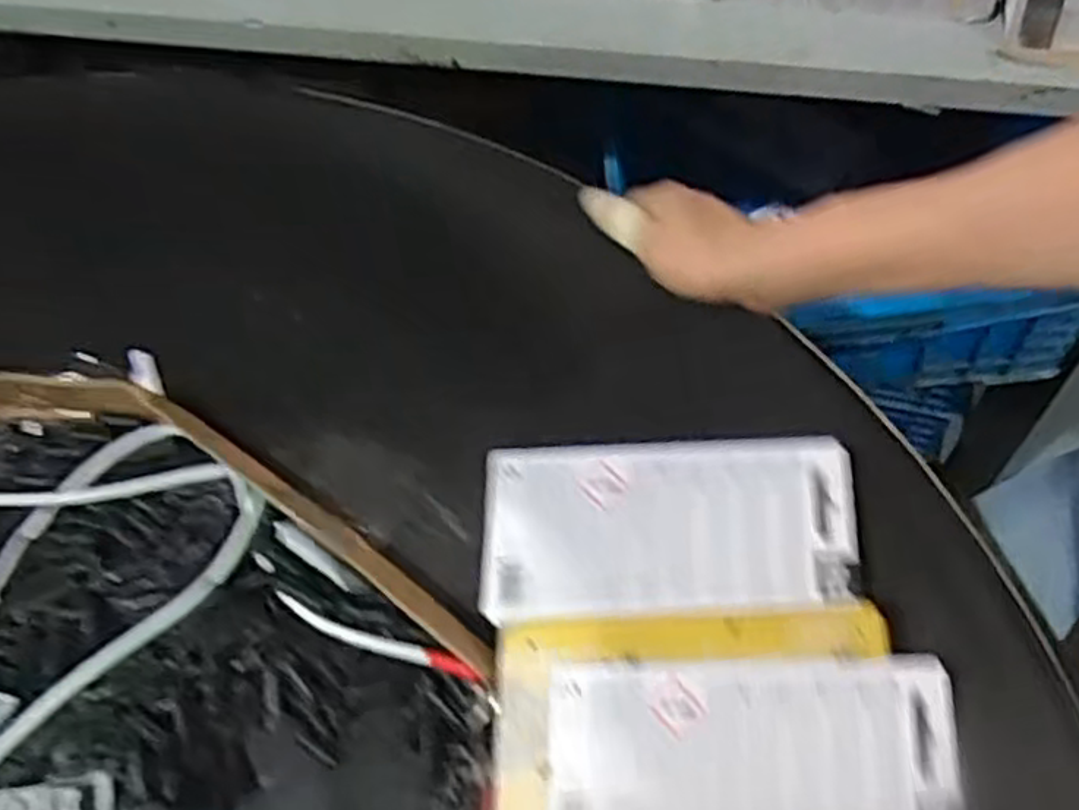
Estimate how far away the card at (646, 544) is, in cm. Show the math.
Endpoints: (482, 540), (856, 523)
Actual span ≈ 16.9 cm
Apparent span = √((856 - 482)² + (540 - 523)²) = 374 px
Focal length ≈ 980 px
Distance from the camera = focal length · actual span / apparent span = 980 · 16.9 / 374 = 44.3 cm
